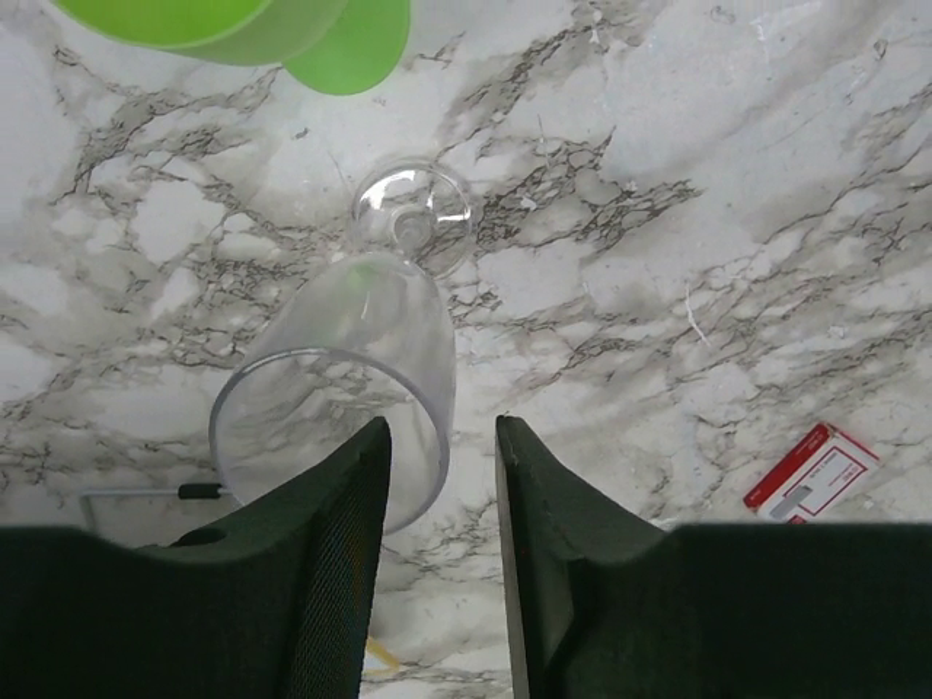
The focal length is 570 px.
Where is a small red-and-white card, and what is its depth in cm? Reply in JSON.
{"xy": [830, 462], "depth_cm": 33.6}
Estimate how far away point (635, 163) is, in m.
0.30
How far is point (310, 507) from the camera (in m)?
0.09
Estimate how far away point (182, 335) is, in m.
0.35
